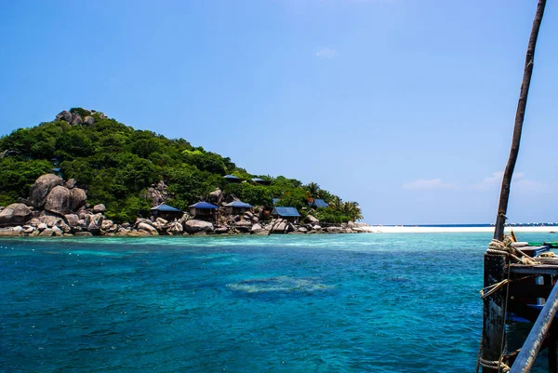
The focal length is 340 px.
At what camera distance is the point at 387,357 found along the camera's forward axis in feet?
27.6

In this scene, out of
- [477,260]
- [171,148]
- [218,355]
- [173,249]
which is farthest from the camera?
[171,148]

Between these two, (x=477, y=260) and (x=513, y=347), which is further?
(x=477, y=260)

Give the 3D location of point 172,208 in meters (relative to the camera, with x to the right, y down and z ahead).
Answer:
(-17.84, 3.74, 57.72)

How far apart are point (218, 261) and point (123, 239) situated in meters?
25.6

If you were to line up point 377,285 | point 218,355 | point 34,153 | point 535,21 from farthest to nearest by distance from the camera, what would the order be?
point 34,153, point 377,285, point 218,355, point 535,21

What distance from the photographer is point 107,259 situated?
83.7 feet

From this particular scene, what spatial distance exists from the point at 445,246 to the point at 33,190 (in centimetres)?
5846

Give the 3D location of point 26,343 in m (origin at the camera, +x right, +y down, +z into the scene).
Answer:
(-6.59, 4.10, 8.98)

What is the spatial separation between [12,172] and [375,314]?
6097 centimetres

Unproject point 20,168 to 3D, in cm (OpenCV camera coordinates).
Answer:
(-4093, -280, 5462)

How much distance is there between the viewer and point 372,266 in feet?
79.5

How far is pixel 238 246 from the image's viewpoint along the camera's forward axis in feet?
128

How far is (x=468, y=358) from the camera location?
8.38m

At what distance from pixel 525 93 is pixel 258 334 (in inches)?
343

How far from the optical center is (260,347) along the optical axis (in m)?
9.02

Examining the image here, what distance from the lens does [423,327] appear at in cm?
1064

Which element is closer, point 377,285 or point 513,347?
point 513,347

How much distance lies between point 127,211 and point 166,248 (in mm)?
24033

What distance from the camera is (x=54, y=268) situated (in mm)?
21141

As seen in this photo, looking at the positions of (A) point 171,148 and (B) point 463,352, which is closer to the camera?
(B) point 463,352

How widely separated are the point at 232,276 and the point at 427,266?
550 inches

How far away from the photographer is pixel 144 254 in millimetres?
29391
